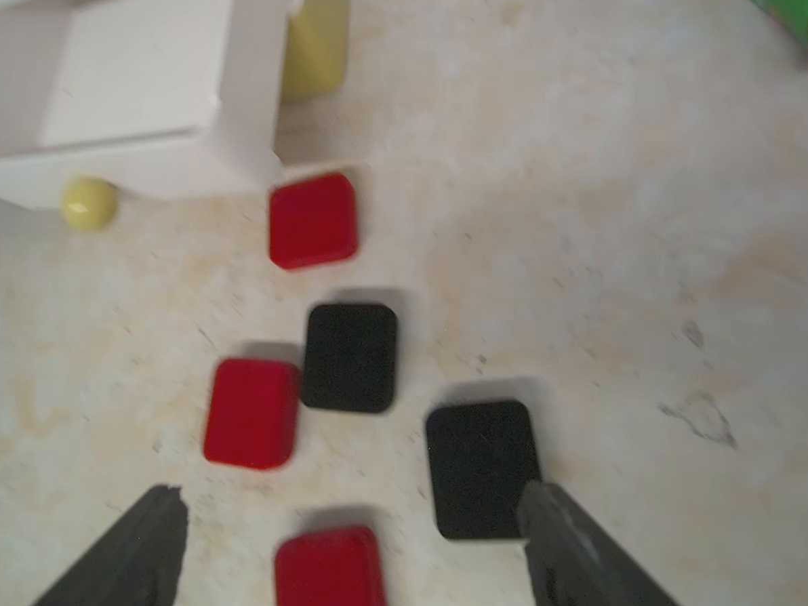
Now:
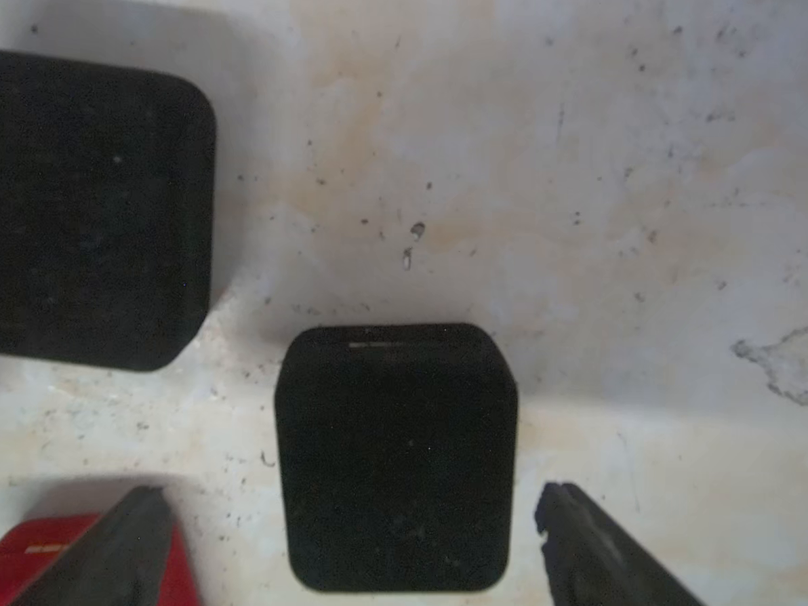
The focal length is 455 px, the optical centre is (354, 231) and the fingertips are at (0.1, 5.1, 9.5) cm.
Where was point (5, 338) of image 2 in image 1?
[324, 400]
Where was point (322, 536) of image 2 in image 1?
[449, 505]
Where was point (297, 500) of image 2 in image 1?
[436, 490]
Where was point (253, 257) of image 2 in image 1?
[412, 378]
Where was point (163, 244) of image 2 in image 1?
[383, 356]
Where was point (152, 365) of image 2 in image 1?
[377, 407]
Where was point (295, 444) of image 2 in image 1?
[434, 461]
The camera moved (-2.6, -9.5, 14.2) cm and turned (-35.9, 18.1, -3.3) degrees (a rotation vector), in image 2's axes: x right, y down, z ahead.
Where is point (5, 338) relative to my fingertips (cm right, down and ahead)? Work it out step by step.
In image 1: (324, 400)
Lens distortion: small, but non-square pixels can throw off triangulation
Depth by eye ≈ 9.4 cm
Right of the camera = (x − centre x) × depth / focal length = (5 − 354) × 9.4 / 455 = -7.2 cm
Down from the camera = (y − centre y) × depth / focal length = (338 − 231) × 9.4 / 455 = 2.2 cm
From the fingertips = (right, down, depth) − fingertips = (-7.2, 2.2, 9.4) − (0.1, 5.1, 9.5) = (-7.3, -2.9, -0.1) cm
Is that point where the fingertips would close? no
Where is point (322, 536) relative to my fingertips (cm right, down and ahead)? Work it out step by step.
In image 1: (449, 505)
Lens distortion: small
Without the rotation = (449, 505) rotated by (35.9, -18.1, 3.3) degrees = (290, 190)
Parallax in y = 190 − 536 = -346 px
Pixels from centre = 190 − 231 = -41 px
Depth = (focal length × move down − pixels from centre × move ahead) / parallax = (455 × (-9.5) − (-41) × 14.2) / (-346) = (-4322.5 − (-582.2)) / (-346) = -3740.3 / (-346) = 10.8 cm
Right of the camera ≈ -0.8 cm
Down from the camera ≈ 6.7 cm
From the fingertips = (right, down, depth) − fingertips = (-0.8, 6.7, 10.8) − (0.1, 5.1, 9.5) = (-0.9, 1.6, 1.3) cm
Is that point where the fingertips would close? no
